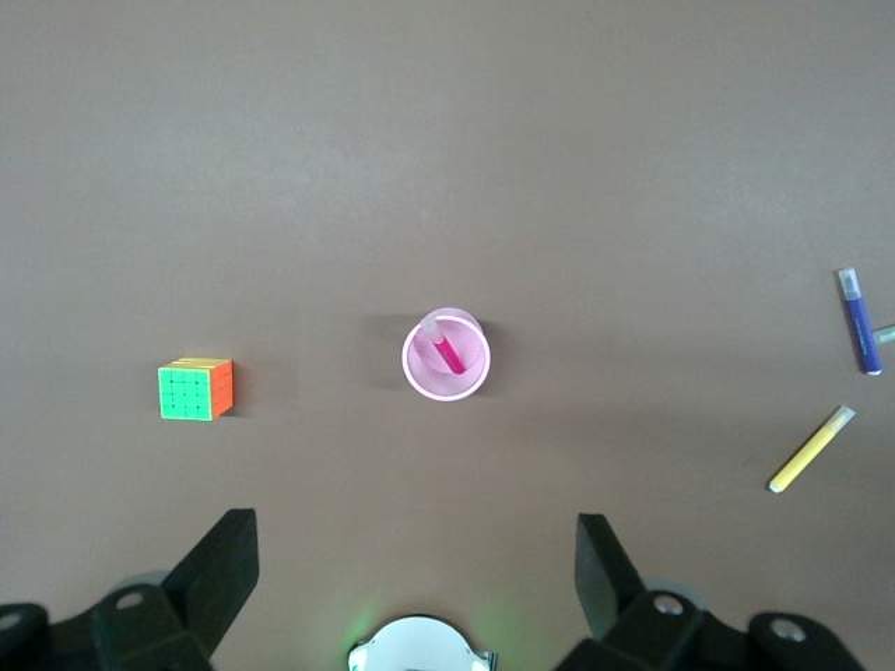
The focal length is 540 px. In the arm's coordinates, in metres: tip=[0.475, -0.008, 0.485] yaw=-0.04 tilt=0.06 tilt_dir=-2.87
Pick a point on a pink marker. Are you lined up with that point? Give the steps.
Pink marker: at (430, 327)
Going straight down, the gripper lands at: (466, 351)
Offset right in the image ≈ -0.038 m
Offset up in the image ≈ 0.030 m
Image right, in the arm's axes = (cos(yaw), sin(yaw)) = (cos(-0.04), sin(-0.04)) = (0.999, -0.040)
Image up, in the arm's axes = (-sin(yaw), cos(yaw)) = (0.040, 0.999)
Move = offset right · image right + offset up · image up = -0.038 · (0.999, -0.040) + 0.030 · (0.040, 0.999) = (-0.037, 0.031) m
Target = tip + move = (0.475, -0.008) + (-0.037, 0.031) = (0.438, 0.023) m
Distance to move = √((-0.037)² + 0.031²) = 0.048 m
Lined up (within 0.02 m)? 0.048 ≥ 0.02, so no
